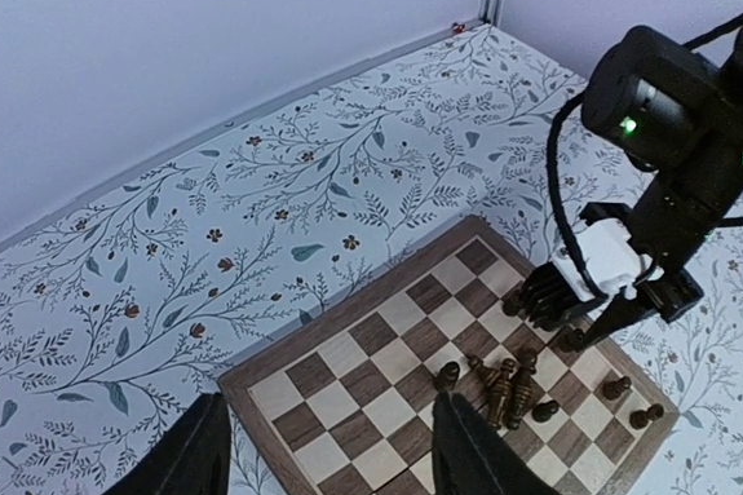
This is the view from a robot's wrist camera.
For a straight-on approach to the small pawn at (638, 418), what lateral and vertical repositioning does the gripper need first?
24.9 centimeters to the right, 19.1 centimeters down
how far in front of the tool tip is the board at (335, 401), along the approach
~14.9 centimeters
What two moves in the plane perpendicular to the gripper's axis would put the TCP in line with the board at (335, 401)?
0.3 centimeters to the right, 19.1 centimeters down
